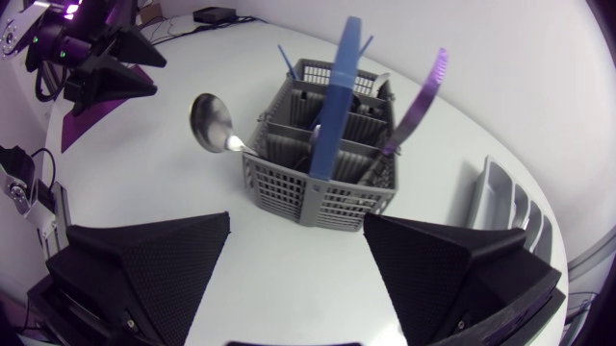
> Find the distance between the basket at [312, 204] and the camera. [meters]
0.226 m
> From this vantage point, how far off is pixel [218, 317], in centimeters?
19.9 cm
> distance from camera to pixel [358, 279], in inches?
9.5 in
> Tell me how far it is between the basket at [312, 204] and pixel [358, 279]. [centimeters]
12.1 cm
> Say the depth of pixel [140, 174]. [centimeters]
31.1 cm
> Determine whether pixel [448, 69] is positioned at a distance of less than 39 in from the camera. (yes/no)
yes
